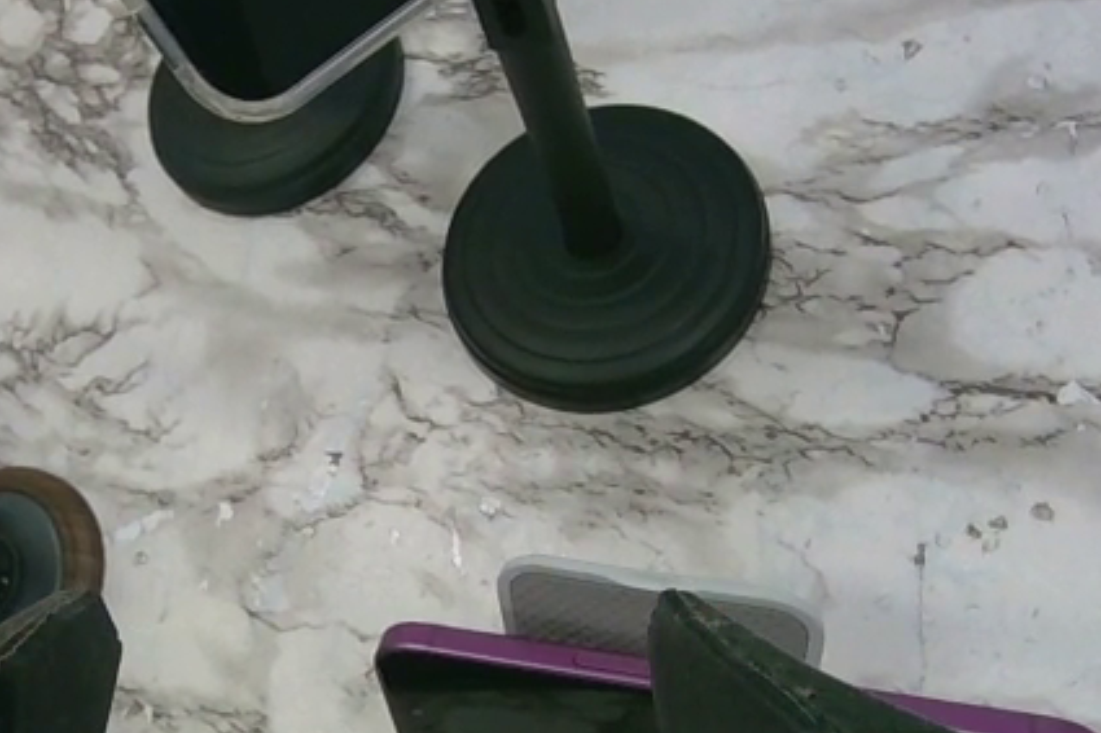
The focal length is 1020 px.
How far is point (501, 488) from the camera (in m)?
0.346
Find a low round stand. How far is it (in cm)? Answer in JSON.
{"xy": [237, 167], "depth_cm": 40.2}
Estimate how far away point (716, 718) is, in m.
0.116
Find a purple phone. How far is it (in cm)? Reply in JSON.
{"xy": [524, 723], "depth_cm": 23.0}
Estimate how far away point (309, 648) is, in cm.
35.1
